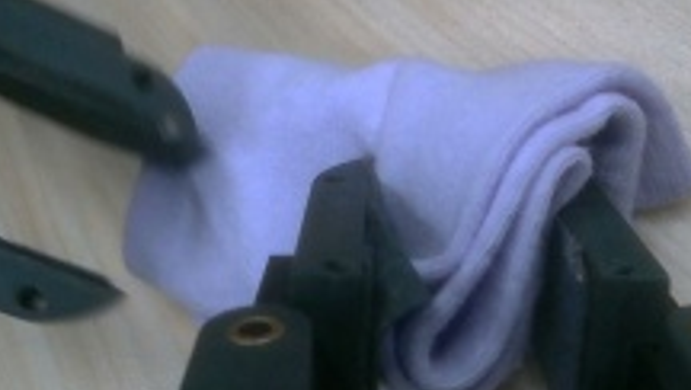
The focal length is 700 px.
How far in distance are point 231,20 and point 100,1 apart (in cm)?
4.8

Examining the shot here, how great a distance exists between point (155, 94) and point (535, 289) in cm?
7.4

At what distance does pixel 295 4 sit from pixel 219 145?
5.1cm

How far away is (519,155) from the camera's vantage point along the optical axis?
0.08 m

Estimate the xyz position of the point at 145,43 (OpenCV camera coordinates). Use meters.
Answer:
(-0.050, -0.038, 0.175)

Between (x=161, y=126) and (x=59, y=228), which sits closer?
(x=161, y=126)

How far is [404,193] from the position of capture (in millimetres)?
92

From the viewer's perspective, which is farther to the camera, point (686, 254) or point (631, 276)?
point (686, 254)

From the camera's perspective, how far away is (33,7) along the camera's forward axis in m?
0.11

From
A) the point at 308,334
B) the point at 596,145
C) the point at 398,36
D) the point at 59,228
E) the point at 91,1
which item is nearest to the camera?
the point at 308,334

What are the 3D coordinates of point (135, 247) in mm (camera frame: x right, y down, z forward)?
(-40, 10, 135)

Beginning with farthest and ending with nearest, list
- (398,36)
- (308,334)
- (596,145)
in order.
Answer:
(398,36) → (596,145) → (308,334)

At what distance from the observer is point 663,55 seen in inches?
4.49

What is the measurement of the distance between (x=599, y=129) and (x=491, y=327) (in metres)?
0.03

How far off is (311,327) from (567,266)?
0.094 feet

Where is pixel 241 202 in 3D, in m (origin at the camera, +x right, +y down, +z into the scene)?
(-0.016, 0.001, 0.111)

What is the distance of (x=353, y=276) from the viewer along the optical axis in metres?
0.07

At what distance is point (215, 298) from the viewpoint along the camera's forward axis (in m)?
0.12

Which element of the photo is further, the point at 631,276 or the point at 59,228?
the point at 59,228

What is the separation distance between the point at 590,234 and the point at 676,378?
1.8cm

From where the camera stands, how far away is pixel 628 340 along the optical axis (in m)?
0.07

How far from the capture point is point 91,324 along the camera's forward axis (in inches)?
6.12

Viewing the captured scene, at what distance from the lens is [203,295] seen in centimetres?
11.9
